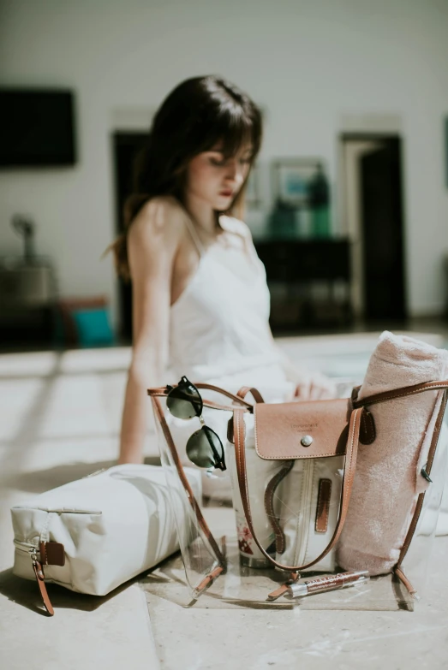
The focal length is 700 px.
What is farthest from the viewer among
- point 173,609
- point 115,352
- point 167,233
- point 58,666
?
point 115,352

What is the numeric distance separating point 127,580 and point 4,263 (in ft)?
20.4

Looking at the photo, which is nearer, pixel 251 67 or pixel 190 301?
pixel 190 301

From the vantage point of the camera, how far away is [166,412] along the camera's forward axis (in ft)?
3.67

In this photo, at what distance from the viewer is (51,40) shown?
23.5ft

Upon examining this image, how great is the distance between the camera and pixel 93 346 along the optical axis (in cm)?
638

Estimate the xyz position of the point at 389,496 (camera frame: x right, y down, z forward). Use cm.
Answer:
(24, 23, 100)

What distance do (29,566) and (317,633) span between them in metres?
0.44

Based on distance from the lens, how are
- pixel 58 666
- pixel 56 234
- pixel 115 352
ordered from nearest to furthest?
pixel 58 666, pixel 115 352, pixel 56 234

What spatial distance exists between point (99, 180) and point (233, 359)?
20.2ft

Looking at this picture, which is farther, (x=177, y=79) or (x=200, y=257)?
(x=177, y=79)

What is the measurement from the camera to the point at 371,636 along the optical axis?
0.90 meters

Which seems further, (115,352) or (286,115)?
(286,115)

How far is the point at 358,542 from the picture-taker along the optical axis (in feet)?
3.39

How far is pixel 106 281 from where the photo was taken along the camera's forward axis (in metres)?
7.38

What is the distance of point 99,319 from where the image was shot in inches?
262

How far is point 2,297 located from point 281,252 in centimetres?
288

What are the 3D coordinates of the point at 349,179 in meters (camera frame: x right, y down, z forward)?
(1.85, -2.29, 10.27)

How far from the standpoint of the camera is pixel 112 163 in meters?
7.35

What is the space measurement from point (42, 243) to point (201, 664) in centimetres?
678

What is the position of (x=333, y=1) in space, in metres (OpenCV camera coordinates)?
(1.22, -3.71, 7.77)

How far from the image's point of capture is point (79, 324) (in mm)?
6531

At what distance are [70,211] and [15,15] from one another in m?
2.02
